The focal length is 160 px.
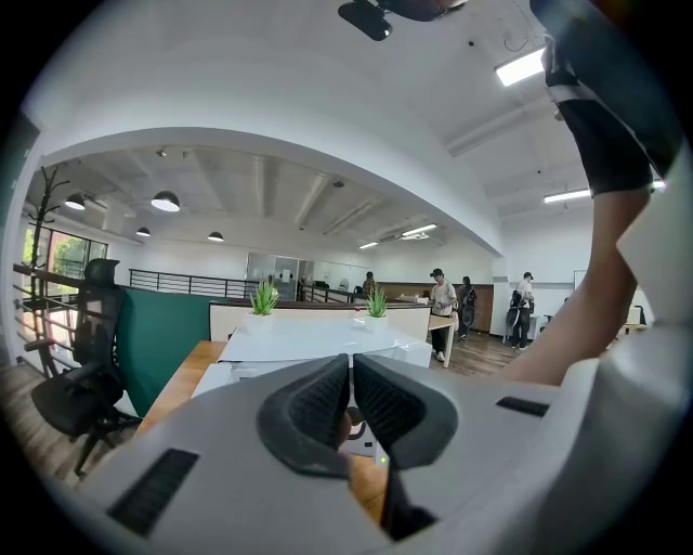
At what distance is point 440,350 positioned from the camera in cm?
260.3

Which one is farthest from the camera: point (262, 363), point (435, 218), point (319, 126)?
point (435, 218)

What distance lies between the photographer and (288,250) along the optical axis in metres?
4.753

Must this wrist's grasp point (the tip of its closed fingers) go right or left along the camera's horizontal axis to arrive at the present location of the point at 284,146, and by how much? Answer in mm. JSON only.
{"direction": "left", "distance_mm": 470}

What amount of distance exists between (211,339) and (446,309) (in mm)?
2962

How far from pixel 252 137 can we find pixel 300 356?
137.6 cm

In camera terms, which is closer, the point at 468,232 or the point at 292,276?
the point at 468,232

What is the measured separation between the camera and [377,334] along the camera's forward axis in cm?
42.7

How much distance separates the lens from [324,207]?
389.6cm

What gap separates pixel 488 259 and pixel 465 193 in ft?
8.568

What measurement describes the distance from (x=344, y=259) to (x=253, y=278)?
109.13 inches

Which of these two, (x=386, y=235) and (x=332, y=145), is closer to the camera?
(x=332, y=145)

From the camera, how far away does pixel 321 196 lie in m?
3.468

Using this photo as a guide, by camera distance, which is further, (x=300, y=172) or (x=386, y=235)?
(x=386, y=235)

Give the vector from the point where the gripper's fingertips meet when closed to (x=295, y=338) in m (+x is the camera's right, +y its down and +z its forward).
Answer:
(-0.126, 0.084, 0.233)

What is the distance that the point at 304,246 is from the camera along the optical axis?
4.917m

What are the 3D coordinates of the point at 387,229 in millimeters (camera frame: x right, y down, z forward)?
(1159, -1423, 4685)

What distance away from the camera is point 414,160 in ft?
5.120

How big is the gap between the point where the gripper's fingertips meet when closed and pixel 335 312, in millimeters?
891

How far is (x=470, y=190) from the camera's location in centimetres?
226.0

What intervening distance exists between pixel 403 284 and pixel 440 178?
3591mm

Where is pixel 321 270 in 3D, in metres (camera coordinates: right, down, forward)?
(-0.795, -0.199, 4.795)

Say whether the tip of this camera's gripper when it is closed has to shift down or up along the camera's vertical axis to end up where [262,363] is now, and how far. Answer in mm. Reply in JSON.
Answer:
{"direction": "down", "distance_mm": 87}

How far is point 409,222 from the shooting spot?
4.217m

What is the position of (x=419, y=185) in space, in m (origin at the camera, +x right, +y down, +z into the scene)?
(0.777, -0.993, 1.567)

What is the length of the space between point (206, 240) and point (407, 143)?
521.6 centimetres

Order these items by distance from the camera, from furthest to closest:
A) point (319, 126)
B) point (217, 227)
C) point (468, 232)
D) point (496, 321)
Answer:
1. point (217, 227)
2. point (496, 321)
3. point (468, 232)
4. point (319, 126)
